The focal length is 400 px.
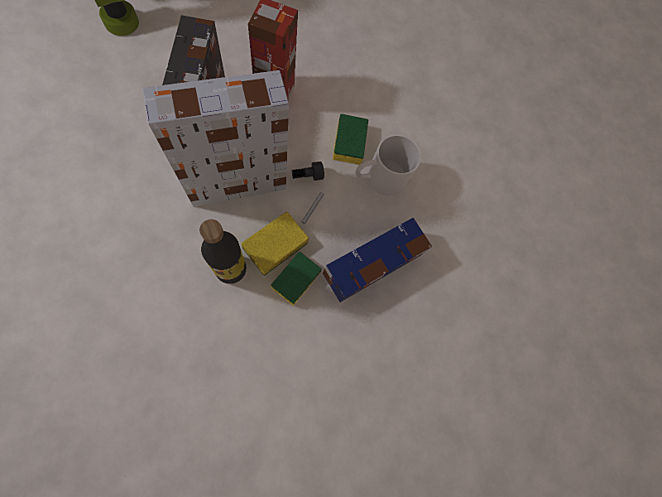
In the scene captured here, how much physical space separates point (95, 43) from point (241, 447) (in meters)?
0.892

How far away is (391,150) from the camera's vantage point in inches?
32.96

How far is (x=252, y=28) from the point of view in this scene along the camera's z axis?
0.693 metres

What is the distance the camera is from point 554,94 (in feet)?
3.247

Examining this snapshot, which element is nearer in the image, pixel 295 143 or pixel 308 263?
pixel 308 263

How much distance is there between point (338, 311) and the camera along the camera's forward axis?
30.32 inches

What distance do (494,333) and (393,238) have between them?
284mm

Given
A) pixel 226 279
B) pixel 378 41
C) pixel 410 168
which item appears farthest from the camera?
pixel 378 41

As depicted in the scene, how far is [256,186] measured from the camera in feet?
2.564

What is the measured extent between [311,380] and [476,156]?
0.610 metres

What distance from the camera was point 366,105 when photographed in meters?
0.912

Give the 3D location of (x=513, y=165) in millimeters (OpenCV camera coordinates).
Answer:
(421, -192, 915)

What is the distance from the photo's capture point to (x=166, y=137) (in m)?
0.561

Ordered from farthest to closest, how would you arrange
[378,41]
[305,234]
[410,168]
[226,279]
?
[378,41]
[410,168]
[305,234]
[226,279]

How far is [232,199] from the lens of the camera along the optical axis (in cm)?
80.6

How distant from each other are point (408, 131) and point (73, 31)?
0.773 m

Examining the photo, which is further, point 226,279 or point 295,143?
point 295,143

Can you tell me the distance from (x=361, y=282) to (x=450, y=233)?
0.255 meters

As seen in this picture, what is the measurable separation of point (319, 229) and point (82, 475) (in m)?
0.581

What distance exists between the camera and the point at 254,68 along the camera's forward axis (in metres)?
0.787

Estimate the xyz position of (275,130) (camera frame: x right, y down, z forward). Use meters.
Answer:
(-0.085, -0.182, 0.613)

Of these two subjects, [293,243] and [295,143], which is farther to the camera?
[295,143]

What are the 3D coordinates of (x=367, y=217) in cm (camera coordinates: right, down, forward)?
(7.7, -6.5, 83.4)
